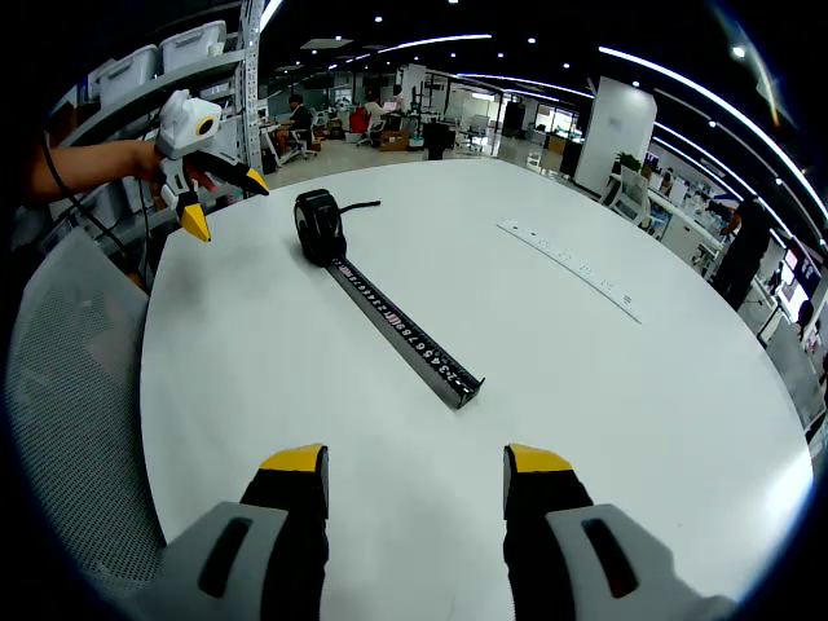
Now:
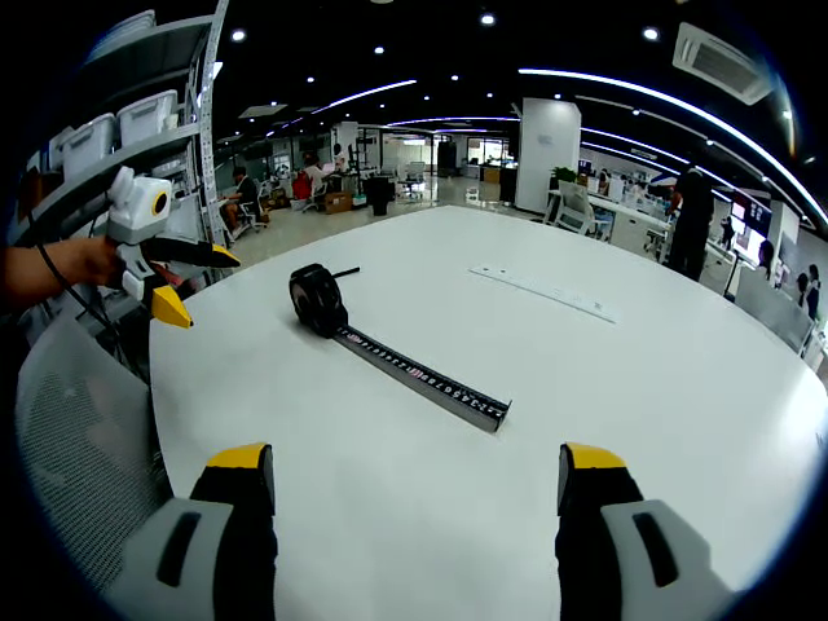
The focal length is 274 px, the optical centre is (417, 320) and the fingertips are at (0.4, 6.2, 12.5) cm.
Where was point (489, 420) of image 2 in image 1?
[454, 394]
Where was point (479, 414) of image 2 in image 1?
[445, 384]
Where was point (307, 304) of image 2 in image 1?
[305, 229]
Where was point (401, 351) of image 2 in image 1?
[390, 293]
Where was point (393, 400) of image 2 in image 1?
[365, 346]
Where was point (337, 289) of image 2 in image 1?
[338, 217]
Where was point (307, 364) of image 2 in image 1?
[294, 290]
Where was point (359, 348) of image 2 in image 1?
[346, 282]
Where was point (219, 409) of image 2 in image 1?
[205, 323]
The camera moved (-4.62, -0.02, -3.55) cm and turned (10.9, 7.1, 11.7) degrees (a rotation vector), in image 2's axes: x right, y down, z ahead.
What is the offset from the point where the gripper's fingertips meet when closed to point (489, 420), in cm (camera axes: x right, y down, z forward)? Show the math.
Match in image 1: (454, 394)
Lens distortion: too large to triangulate
Depth ≈ 22.8 cm
Right of the camera ≈ 6.5 cm
Down from the camera ≈ 9.0 cm
Offset = (right, down, depth) - fingertips = (6.5, 9.0, 22.8) - (0.4, 6.2, 12.5) = (6.1, 2.8, 10.3) cm
Between the fingers? no
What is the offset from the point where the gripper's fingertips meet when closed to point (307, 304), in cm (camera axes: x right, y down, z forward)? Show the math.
Match in image 1: (305, 229)
Lens distortion: too large to triangulate
Depth ≈ 33.5 cm
Right of the camera ≈ -14.4 cm
Down from the camera ≈ -2.0 cm
Offset = (right, down, depth) - fingertips = (-14.4, -2.0, 33.5) - (0.4, 6.2, 12.5) = (-14.8, -8.2, 21.0) cm
Between the fingers? no
